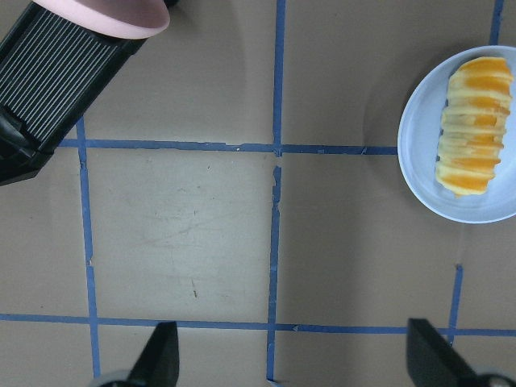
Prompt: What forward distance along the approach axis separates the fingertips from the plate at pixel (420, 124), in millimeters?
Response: 292

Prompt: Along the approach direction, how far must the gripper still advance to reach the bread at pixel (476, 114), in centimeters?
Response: 25.1

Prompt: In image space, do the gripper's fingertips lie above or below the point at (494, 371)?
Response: above

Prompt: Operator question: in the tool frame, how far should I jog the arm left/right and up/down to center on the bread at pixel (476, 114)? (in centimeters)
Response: right by 21.4, up by 11.5

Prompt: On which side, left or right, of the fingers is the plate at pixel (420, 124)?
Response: right

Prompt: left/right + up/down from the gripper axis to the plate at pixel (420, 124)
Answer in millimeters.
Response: right by 173, up by 108

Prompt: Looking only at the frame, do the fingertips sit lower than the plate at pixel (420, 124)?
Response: yes

